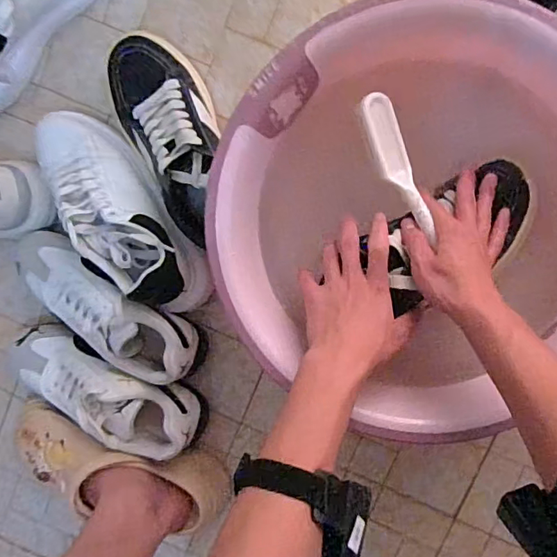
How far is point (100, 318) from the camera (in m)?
0.56
